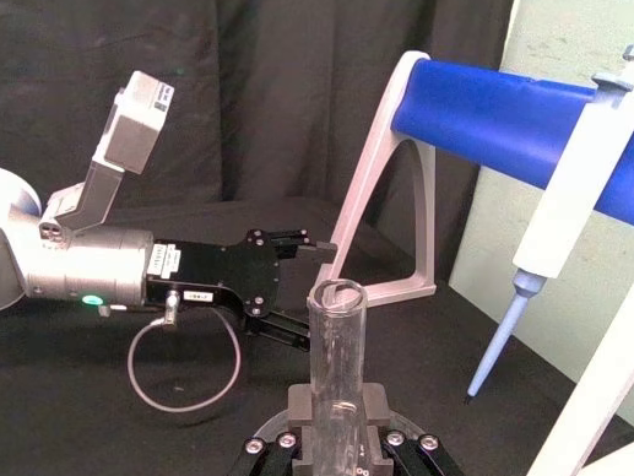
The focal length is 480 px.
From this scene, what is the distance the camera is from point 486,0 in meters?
0.79

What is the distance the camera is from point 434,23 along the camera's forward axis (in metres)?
0.80

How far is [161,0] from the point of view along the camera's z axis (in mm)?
645

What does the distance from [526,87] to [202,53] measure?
0.49 m

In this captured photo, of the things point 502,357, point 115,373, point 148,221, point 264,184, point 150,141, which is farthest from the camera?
point 264,184

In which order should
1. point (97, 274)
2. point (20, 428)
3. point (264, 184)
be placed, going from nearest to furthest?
point (97, 274) → point (20, 428) → point (264, 184)

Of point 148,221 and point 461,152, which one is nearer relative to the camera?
point 461,152

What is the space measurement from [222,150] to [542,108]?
21.60 inches

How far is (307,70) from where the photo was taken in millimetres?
770

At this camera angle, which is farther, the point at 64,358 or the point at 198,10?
the point at 198,10

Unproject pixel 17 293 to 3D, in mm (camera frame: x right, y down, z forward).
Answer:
(-219, 41, 343)

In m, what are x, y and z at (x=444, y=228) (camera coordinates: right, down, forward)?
(0.262, -0.019, 1.005)

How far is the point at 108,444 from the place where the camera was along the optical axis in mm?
349

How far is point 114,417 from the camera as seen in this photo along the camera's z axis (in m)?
0.37

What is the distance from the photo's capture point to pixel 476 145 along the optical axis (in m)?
0.38

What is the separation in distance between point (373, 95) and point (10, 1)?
1.765 ft

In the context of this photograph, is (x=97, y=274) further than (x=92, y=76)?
No

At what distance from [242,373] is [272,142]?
470mm

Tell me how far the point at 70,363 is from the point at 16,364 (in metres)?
0.04

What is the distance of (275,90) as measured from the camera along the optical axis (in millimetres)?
770

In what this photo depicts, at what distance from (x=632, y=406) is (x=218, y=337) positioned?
65.5cm

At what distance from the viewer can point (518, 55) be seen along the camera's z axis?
0.84 metres

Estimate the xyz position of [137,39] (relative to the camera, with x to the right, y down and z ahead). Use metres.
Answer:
(-0.247, -0.274, 0.656)
